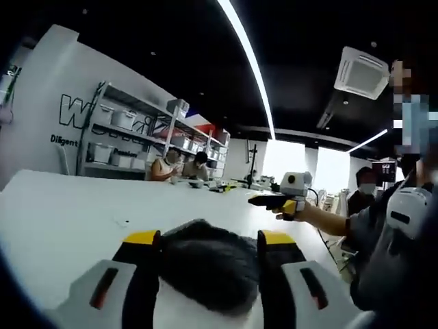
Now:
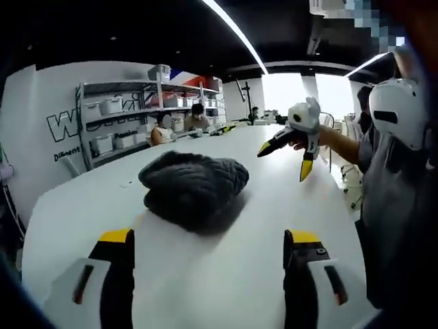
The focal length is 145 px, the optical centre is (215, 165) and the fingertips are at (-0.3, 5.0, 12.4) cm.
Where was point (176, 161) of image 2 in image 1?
[209, 236]
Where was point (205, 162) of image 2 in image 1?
[243, 247]
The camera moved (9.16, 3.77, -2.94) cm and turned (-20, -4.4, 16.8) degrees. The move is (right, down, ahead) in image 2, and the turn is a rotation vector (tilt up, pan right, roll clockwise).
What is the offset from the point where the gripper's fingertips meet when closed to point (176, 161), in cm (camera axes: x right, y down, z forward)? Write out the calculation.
Match in image 1: (209, 236)
Lens distortion: small
Corrected for the turn = (209, 236) rotated by (20, 4.4, -16.8) degrees = (232, 179)
Parallax in x = 232 - 176 = 56 px
Pixels from centre = 232 - 215 = 17 px
Depth = (focal length * move right - pixels from centre * move ahead) / parallax = (145 * 9.16 - 17 * (-2.94)) / 56 = (1328.2 - (-49.98)) / 56 = 1378.18 / 56 = 24.6 cm
Right of the camera = (x - centre x) * depth / focal length = (176 - 215) * 24.6 / 145 = -6.6 cm
Down from the camera = (y - centre y) * depth / focal length = (161 - 165) * 24.6 / 145 = -0.7 cm
From the fingertips = (right, down, depth) - fingertips = (-6.6, -0.7, 24.6) - (-0.3, 5.0, 12.4) = (-6.3, -5.7, 12.2) cm
Between the fingers? no
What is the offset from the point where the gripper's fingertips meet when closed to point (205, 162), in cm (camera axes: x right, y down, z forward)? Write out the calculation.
Match in image 1: (243, 247)
Lens distortion: too large to triangulate
Depth ≈ 23.9 cm
Right of the camera = (x - centre x) * depth / focal length = (205 - 215) * 23.9 / 145 = -1.6 cm
Down from the camera = (y - centre y) * depth / focal length = (162 - 165) * 23.9 / 145 = -0.5 cm
From the fingertips = (right, down, depth) - fingertips = (-1.6, -0.5, 23.9) - (-0.3, 5.0, 12.4) = (-1.3, -5.5, 11.5) cm
Between the fingers? no
